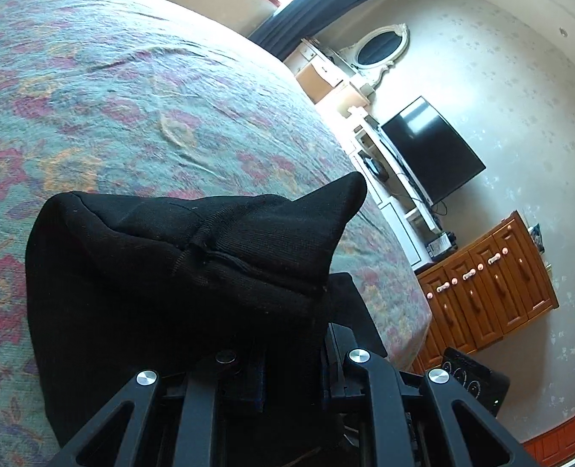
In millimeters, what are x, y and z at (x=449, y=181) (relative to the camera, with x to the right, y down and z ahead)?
(1165, -389, 1618)

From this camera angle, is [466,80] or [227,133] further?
[466,80]

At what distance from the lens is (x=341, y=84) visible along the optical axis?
2.099 m

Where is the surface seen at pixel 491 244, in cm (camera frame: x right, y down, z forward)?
(123.6, 5.6, 124.7)

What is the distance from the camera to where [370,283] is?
55.4cm

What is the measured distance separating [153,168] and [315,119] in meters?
0.928

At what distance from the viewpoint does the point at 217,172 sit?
0.393m

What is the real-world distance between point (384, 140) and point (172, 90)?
2001mm

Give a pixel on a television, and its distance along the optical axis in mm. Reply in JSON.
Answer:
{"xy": [432, 152], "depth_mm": 1733}

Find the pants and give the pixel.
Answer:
[189,271]

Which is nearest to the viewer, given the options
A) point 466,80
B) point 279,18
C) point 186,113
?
point 186,113

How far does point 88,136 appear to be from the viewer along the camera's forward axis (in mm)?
243

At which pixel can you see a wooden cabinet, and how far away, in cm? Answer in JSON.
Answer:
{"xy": [488, 284], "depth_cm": 123.3}

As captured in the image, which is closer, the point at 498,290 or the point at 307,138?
the point at 307,138

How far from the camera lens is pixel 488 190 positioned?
1.602 meters

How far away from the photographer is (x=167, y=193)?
29.6 cm

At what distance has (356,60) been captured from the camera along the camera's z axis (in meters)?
2.468

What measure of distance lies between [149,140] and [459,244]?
212.6 cm

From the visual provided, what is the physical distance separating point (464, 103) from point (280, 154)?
7.089ft

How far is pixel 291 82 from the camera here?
124.7cm
